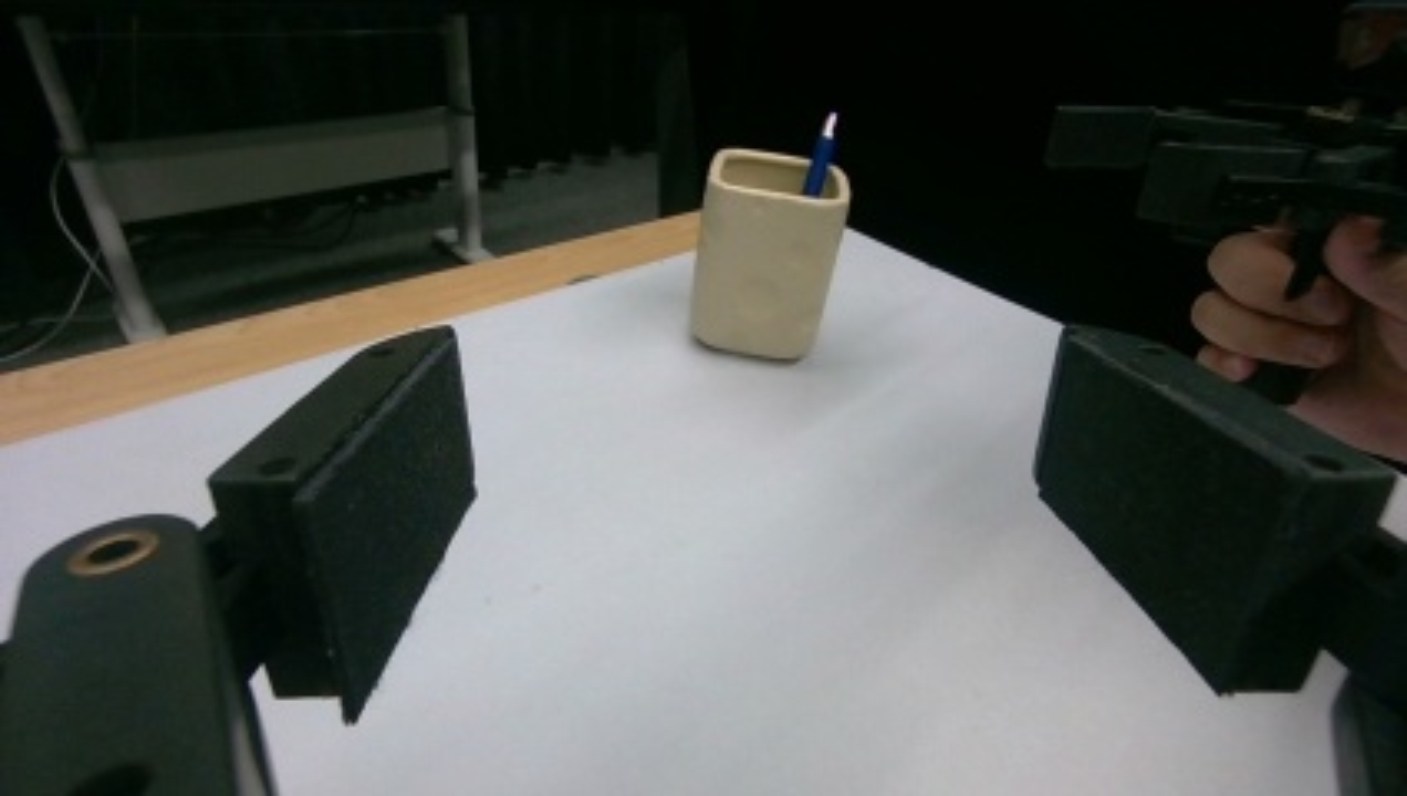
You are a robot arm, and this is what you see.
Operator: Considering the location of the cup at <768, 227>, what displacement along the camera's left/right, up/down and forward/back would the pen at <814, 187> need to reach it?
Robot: 0.031m to the left / 0.031m down / 0.030m back
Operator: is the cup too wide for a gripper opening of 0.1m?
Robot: No
